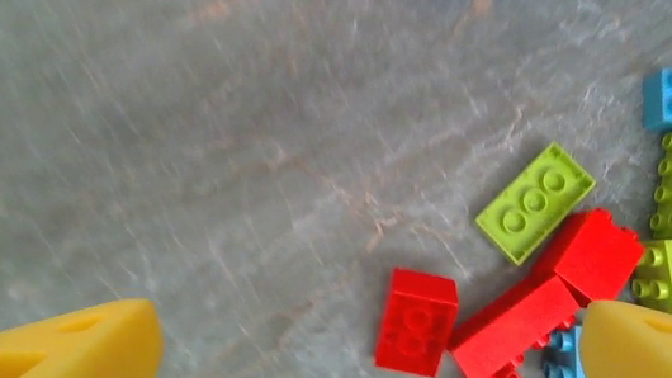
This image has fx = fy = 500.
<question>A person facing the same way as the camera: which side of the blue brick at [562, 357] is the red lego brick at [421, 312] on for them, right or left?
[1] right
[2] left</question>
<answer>[2] left</answer>
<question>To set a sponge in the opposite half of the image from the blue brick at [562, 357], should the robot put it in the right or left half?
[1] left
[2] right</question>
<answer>[1] left</answer>
